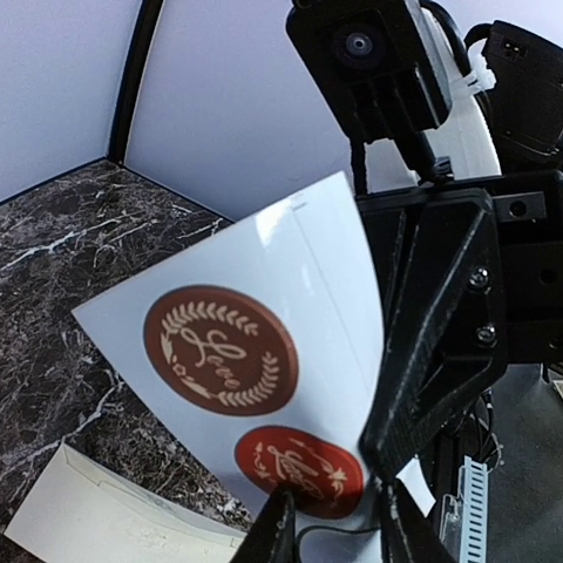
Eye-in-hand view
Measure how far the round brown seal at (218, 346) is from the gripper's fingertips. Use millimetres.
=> 52
